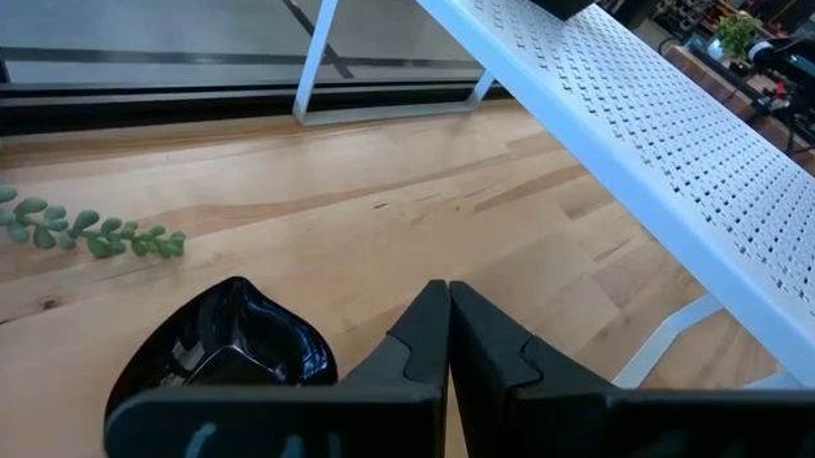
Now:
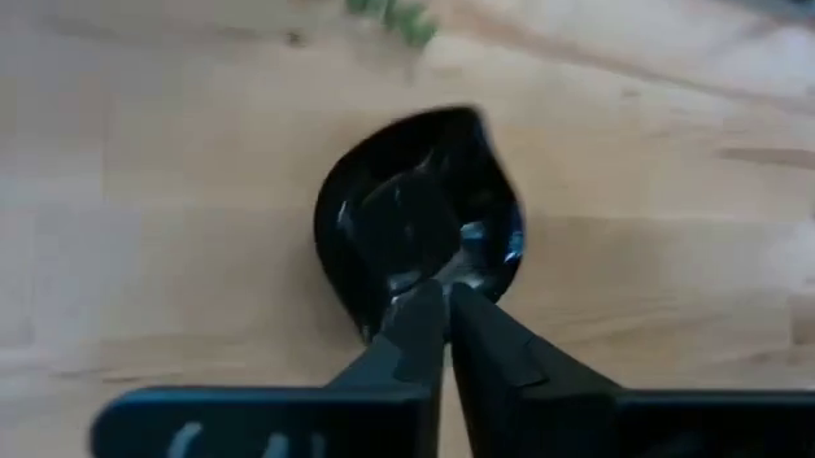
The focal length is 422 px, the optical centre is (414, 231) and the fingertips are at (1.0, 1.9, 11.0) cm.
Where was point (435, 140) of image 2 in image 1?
[211, 315]
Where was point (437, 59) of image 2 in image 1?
[197, 256]
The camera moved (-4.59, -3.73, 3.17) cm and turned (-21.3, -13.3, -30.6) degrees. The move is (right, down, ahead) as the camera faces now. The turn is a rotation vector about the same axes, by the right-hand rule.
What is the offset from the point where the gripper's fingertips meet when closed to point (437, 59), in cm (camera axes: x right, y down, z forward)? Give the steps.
Same point in image 1: (197, 256)
Lens distortion: small
Corrected for the turn = (197, 256) rotated by (21.3, 13.3, 30.6) degrees = (351, 14)
Parallax in x = 351 - 437 = -86 px
Pixels from centre = 351 - 414 = -63 px
Depth = (focal length * move right - pixels from centre * move ahead) / parallax = (422 * (-4.59) - (-63) * 3.17) / (-86) = (-1936.98 - (-199.71)) / (-86) = -1737.27 / (-86) = 20.2 cm
Right of the camera = (x - centre x) * depth / focal length = (437 - 414) * 20.2 / 422 = 1.1 cm
Down from the camera = (y - centre y) * depth / focal length = (59 - 231) * 20.2 / 422 = -8.2 cm
Offset = (right, down, depth) - fingertips = (1.1, -8.2, 20.2) - (1.0, 1.9, 11.0) = (0.1, -10.1, 9.2) cm
Between the fingers? no
